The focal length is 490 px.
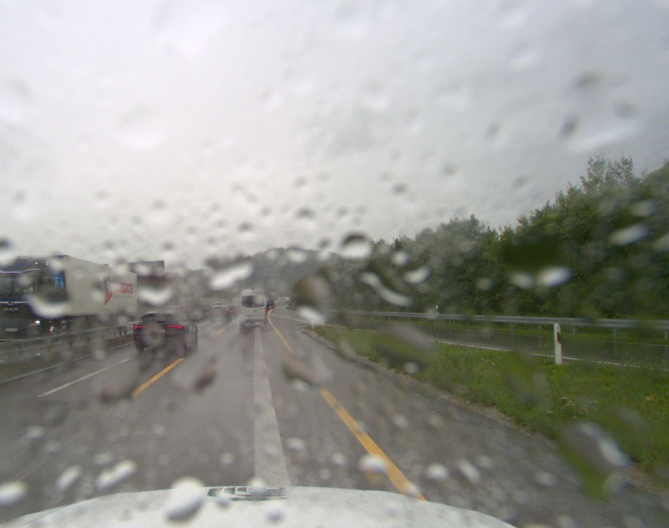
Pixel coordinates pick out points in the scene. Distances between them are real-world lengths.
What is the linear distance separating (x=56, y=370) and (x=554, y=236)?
92.0ft

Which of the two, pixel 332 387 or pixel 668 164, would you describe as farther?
pixel 668 164

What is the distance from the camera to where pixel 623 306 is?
26.2m

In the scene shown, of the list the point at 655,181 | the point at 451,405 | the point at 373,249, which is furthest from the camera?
the point at 373,249

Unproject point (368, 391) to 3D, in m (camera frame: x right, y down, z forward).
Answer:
(0.53, 2.19, 8.55)

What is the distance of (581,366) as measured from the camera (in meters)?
11.7

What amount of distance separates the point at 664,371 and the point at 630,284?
1632 cm

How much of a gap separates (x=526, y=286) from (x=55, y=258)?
2631 centimetres

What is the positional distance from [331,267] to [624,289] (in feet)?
164

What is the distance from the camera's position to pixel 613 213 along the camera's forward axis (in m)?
25.1

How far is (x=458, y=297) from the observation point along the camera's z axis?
1481 inches

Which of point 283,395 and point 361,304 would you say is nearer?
point 283,395

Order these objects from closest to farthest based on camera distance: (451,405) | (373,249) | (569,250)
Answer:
1. (451,405)
2. (569,250)
3. (373,249)

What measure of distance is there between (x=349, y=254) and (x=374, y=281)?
2029cm

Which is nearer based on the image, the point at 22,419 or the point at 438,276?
the point at 22,419

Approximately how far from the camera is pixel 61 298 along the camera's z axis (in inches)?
807

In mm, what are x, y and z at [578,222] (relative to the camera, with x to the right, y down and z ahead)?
(11746, -1901, 27403)

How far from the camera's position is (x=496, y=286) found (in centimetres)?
3440

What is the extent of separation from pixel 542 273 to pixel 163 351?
2377cm

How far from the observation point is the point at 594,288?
1047 inches

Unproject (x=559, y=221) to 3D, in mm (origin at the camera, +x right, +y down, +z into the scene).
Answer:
(11952, -2175, 30132)

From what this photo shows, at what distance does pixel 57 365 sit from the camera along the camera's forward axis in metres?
11.3

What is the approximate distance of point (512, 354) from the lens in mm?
14202
